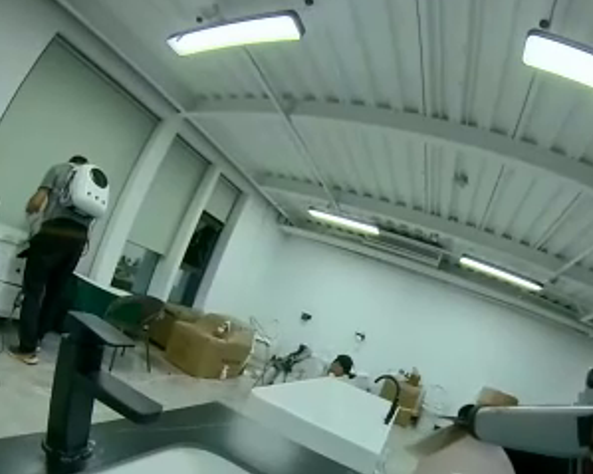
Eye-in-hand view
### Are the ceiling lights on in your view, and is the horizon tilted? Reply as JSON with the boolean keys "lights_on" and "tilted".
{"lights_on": true, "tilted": true}

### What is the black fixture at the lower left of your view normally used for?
Dispensing water into a sink

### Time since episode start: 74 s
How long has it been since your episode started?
74 seconds

### dist the point at [459, 469] to the point at [96, 252], in m?
4.07 meters.

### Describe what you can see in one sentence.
A tilted view of a white room with a corrugated ceiling, showing a black faucet in the foreground, a person standing on the left wearing a white device on their back, and cardboard boxes along the far side.

